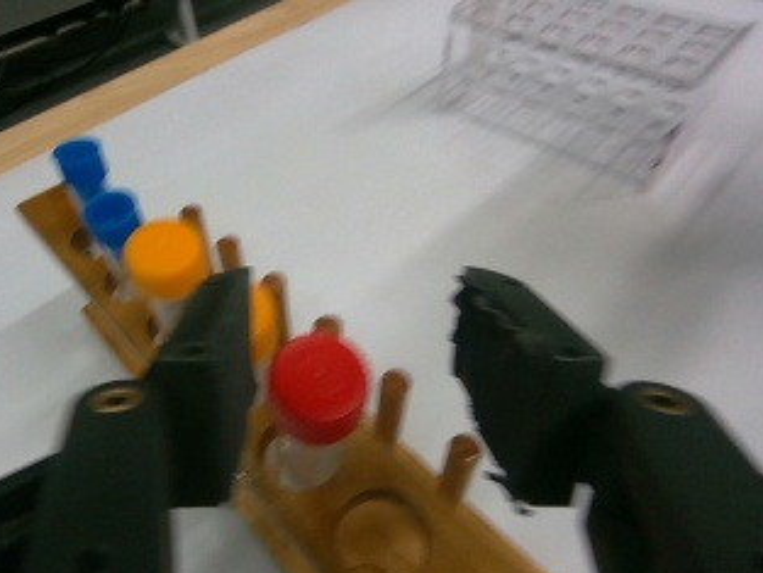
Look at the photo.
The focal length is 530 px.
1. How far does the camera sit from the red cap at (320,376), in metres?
approximately 0.10 m
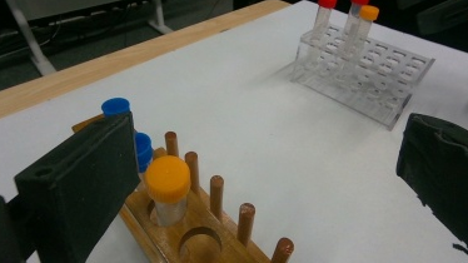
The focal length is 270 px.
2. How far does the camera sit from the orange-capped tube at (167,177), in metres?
approximately 0.13 m
